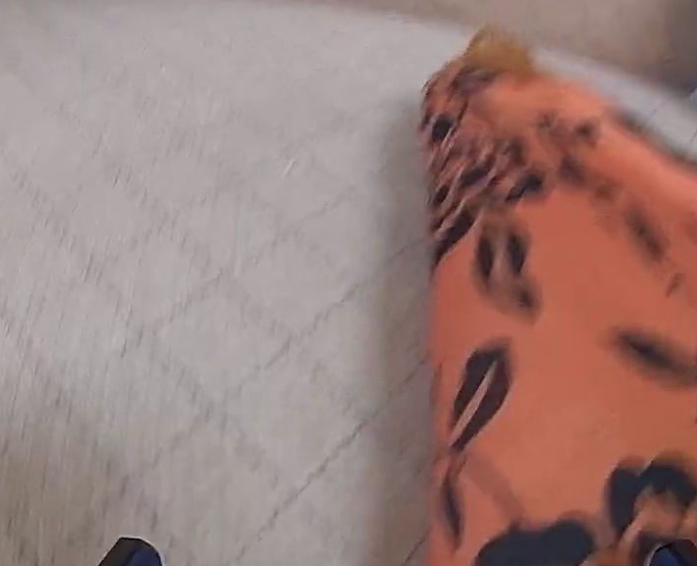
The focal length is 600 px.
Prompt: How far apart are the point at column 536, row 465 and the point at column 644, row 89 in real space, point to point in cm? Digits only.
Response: 41

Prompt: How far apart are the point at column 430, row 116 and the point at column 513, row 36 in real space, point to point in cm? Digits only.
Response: 24

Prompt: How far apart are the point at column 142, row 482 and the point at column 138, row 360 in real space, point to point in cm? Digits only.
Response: 4

